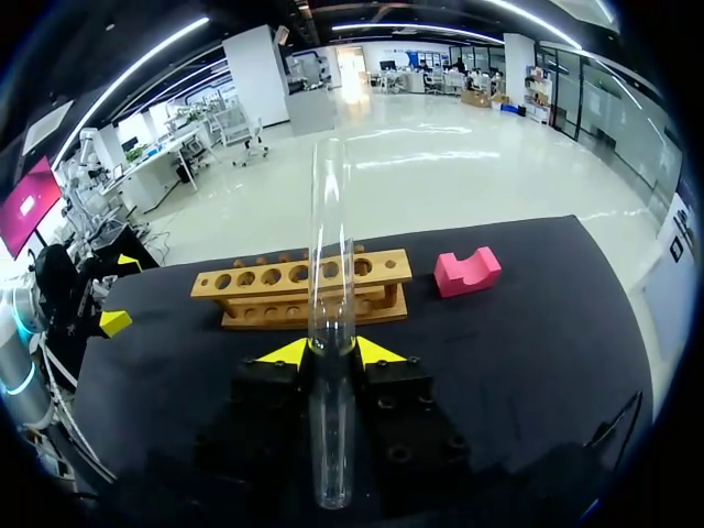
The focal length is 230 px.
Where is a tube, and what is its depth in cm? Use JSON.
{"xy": [331, 266], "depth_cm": 9.9}
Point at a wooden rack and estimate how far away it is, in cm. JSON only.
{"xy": [262, 305], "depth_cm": 28.8}
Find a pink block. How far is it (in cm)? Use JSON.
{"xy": [475, 274], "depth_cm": 25.9}
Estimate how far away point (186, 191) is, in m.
2.827
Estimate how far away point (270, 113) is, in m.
4.034
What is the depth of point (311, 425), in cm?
8.2
